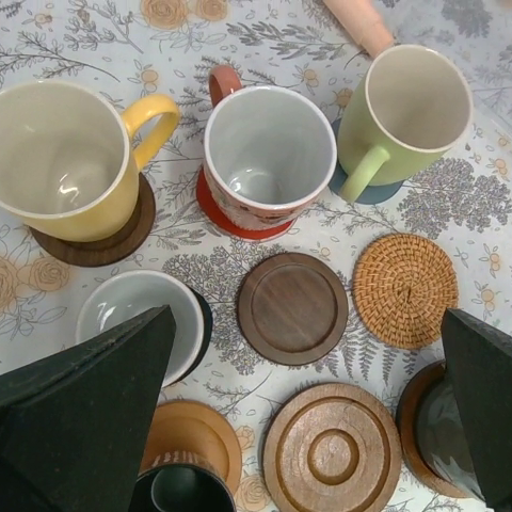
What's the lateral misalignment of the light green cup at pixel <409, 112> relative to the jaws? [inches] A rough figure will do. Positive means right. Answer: 3
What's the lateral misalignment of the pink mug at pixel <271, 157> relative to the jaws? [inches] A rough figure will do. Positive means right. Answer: -1
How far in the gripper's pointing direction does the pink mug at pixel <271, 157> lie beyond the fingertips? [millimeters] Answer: 207
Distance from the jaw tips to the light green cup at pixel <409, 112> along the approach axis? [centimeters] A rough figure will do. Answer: 26
